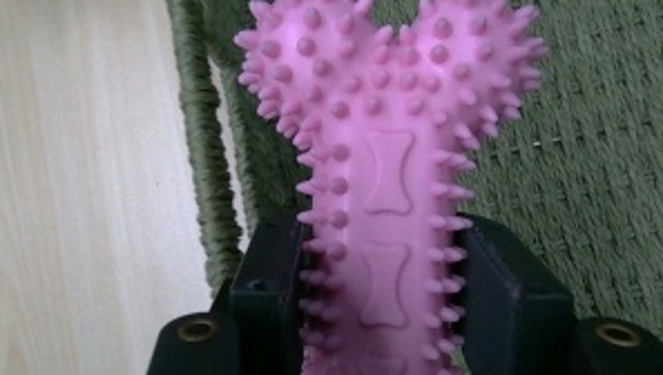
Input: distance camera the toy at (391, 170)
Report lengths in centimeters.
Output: About 7.7 cm
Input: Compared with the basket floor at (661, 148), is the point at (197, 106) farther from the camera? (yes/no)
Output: No
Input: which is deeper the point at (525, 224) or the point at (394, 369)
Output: The point at (525, 224)
